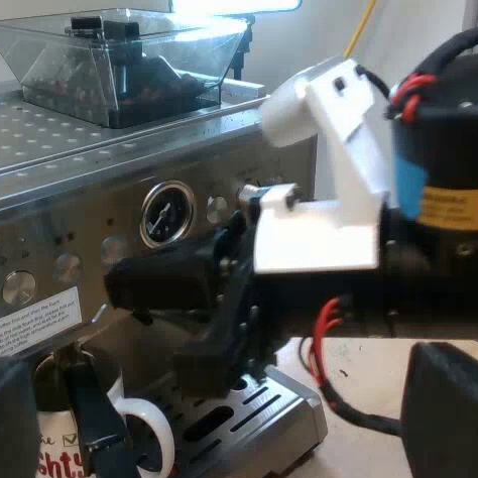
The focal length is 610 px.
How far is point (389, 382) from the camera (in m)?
0.67
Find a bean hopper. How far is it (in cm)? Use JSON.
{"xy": [117, 61], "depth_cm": 39.5}
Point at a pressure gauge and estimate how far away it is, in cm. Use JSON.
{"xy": [166, 213], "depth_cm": 38.4}
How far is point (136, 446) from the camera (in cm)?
51.7
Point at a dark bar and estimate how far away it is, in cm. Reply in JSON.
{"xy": [99, 424], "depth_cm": 33.6}
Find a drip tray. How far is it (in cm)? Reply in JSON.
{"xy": [278, 401], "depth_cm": 56.1}
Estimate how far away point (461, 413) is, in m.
0.10
